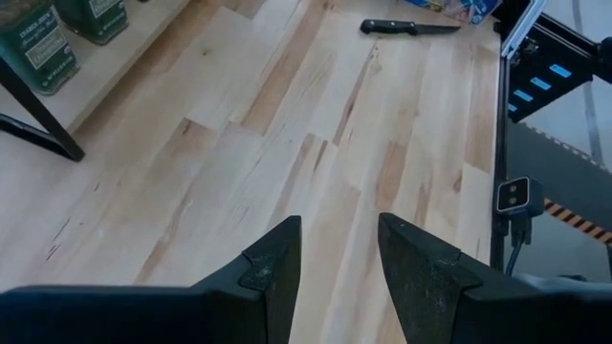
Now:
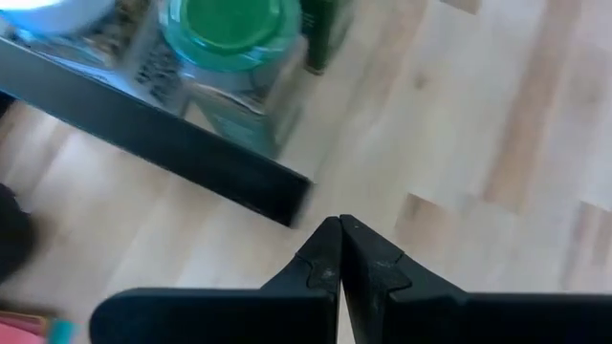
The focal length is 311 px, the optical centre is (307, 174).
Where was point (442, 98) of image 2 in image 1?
[219, 64]
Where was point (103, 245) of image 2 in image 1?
out of view
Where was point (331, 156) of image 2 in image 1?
[126, 88]
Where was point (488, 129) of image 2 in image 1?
[250, 85]
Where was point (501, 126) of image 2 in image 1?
[259, 84]
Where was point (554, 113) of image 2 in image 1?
[297, 81]
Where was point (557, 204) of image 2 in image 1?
[292, 133]
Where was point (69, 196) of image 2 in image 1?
out of view
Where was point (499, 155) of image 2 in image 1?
[255, 101]
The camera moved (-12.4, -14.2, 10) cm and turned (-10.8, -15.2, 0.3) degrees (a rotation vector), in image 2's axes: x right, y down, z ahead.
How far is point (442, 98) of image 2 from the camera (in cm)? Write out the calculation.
Same point in image 1: (219, 64)
Lens distortion: small
Corrected for the turn = (219, 64) rotated by (10.8, 15.2, -0.3) degrees = (299, -1)
Parallax in x = 299 - 442 = -143 px
Pixels from centre = 299 - 307 = -8 px
Depth = (focal length · move right - pixels from centre · move ahead) / parallax = (311 · (-12.4) - (-8) · 10) / (-143) = (-3856.4 - (-80)) / (-143) = -3776.4 / (-143) = 26.4 cm
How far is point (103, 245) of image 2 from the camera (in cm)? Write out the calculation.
Same point in image 1: out of view, so can't triangulate
Estimated depth ≈ 22.7 cm
